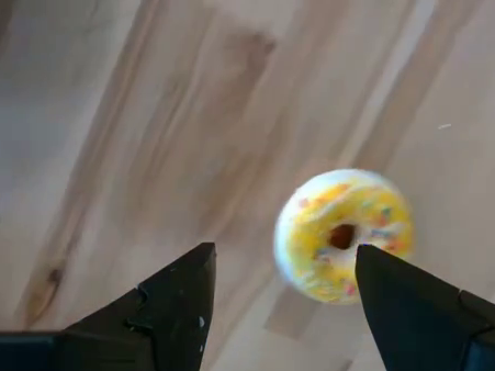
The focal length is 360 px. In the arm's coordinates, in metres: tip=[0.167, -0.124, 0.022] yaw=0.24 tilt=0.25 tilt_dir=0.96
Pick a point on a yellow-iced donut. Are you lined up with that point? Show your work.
Yellow-iced donut: at (346, 233)
Going straight down, the gripper lands at: (264, 227)
Offset right in the picture ≈ 0.029 m
Offset up in the picture ≈ 0.000 m
Picture right, in the arm's axes = (cos(yaw), sin(yaw)) = (cos(0.24), sin(0.24)) = (0.971, 0.238)
Picture up, in the arm's axes = (-sin(yaw), cos(yaw)) = (-0.238, 0.971)
Move = offset right × picture right + offset up × picture up = 0.029 × (0.971, 0.238) + 0.000 × (-0.238, 0.971) = (0.028, 0.007) m
Target = tip + move = (0.167, -0.124) + (0.028, 0.007) = (0.195, -0.117) m
Distance to move = √(0.028² + 0.007²) = 0.029 m
Lined up (within 0.02 m)? 0.029 ≥ 0.02, so no
